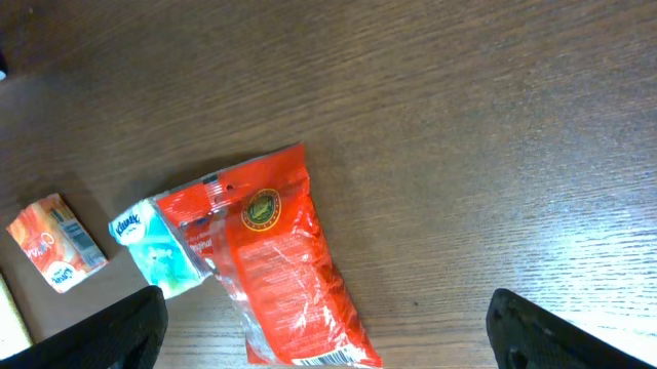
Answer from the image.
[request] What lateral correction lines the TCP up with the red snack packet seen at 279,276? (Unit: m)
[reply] My estimate is 0.03 m left.
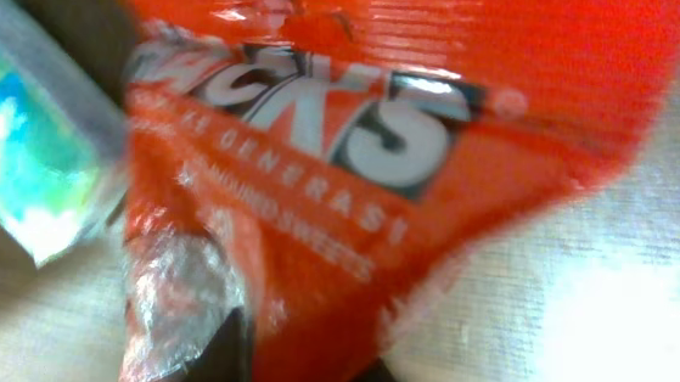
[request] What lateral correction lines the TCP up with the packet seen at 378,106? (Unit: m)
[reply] My estimate is 0.02 m right.
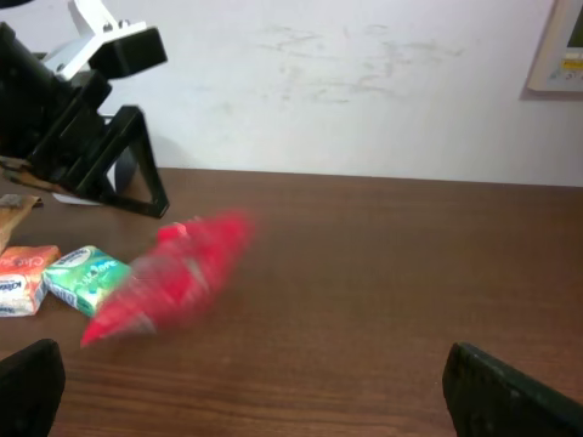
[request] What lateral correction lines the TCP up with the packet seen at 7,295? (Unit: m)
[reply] My estimate is 0.21 m left.
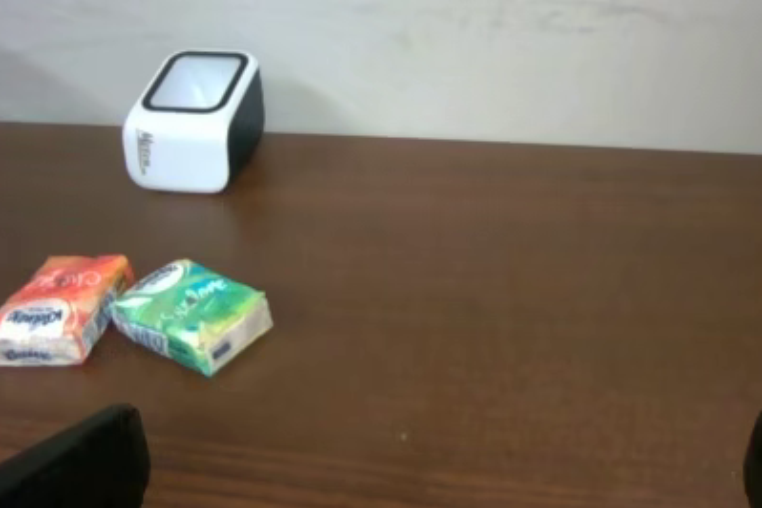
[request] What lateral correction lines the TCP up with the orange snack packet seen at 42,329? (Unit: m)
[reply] My estimate is 0.22 m left.
